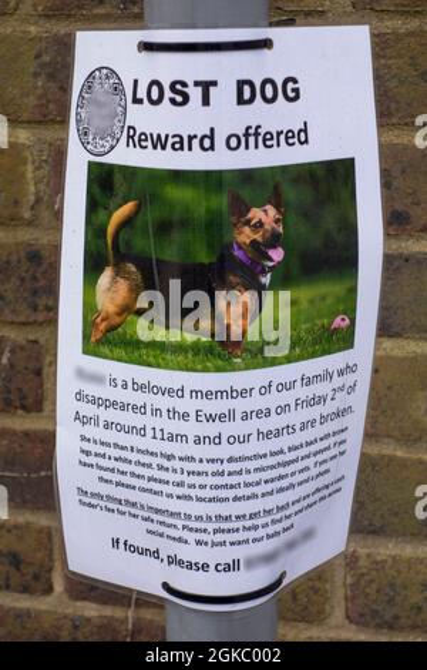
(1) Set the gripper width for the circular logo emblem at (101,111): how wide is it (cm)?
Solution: 2.6
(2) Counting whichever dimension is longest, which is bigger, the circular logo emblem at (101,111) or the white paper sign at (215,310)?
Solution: white paper sign
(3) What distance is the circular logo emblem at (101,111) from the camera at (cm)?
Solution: 75.3
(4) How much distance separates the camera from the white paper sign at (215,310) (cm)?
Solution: 74.7
